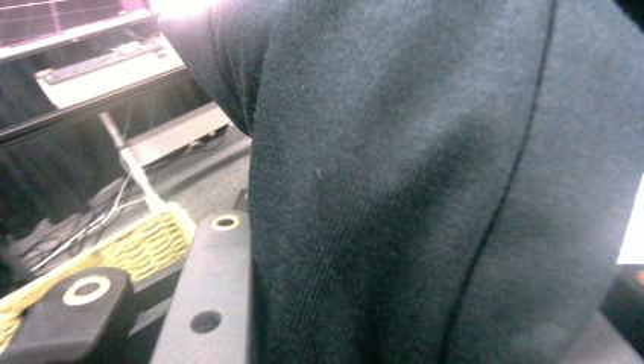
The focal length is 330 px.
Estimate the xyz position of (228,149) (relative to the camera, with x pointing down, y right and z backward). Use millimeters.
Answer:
(-207, -594, -2126)

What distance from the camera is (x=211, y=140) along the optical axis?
2187mm

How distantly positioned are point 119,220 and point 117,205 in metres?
0.142

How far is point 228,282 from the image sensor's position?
0.064m

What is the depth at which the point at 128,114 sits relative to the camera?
5.287 ft

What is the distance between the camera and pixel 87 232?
5.399 ft

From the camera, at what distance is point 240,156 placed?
79.62 inches

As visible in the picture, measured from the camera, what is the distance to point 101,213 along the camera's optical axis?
1.764 m

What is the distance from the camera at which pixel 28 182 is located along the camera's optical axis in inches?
63.59

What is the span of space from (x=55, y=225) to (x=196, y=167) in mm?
775

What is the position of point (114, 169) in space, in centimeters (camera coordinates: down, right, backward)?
(-7.0, -117.3, -186.3)

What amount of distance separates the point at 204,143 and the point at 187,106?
1.357ft

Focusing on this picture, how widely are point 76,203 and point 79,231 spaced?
222 mm

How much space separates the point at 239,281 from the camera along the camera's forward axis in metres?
0.065

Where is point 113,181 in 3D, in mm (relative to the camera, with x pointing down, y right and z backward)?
(0, -1214, -1914)

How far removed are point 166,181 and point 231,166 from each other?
38.7cm

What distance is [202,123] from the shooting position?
1783mm

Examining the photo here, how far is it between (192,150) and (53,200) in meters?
0.781
